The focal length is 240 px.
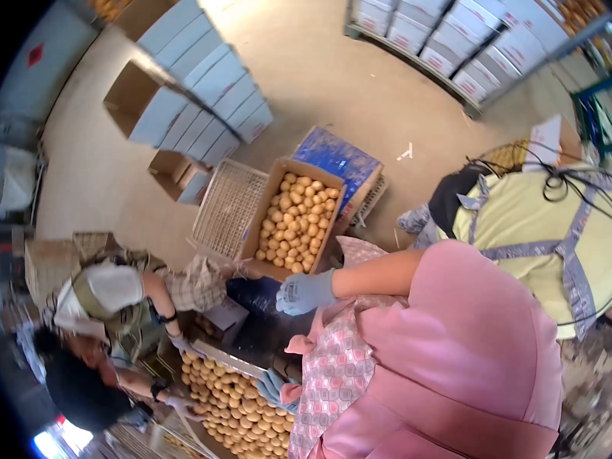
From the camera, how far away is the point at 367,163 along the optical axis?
3.426 ft

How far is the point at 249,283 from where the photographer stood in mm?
1082

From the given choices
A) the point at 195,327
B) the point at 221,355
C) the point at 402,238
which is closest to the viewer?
the point at 221,355

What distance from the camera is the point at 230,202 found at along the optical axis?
4.002ft

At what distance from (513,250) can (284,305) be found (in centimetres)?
51.9

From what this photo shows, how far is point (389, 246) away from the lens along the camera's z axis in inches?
56.44

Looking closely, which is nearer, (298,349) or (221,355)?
(298,349)

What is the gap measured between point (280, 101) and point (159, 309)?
4.507 ft

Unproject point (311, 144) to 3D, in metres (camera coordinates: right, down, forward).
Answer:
(0.020, -0.403, 1.061)

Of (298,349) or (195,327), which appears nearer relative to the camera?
(298,349)

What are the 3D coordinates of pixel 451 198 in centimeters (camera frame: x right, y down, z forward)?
(41.8, -9.2, 58.5)

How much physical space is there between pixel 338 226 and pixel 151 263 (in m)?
0.788

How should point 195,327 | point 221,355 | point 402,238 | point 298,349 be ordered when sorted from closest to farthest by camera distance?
1. point 298,349
2. point 221,355
3. point 195,327
4. point 402,238

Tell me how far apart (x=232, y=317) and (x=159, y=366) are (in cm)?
84.5

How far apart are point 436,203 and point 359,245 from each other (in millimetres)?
287

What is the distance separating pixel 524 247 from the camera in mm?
308

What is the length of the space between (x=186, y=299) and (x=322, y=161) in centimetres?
81.7

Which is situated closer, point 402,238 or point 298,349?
point 298,349

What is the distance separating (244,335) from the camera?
1.047 metres

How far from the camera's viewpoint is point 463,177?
56.7 cm

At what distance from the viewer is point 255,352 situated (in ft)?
3.399

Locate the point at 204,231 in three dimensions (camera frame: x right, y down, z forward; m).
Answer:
(-0.574, 0.008, 1.238)

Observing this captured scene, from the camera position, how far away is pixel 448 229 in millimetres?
590
